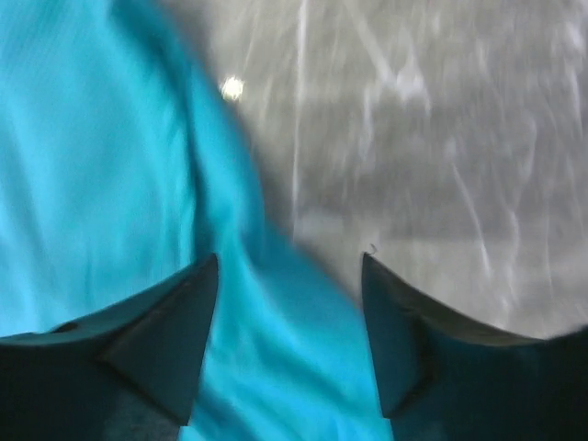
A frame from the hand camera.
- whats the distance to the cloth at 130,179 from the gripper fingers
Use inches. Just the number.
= 3.2
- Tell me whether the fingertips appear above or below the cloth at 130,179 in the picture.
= below
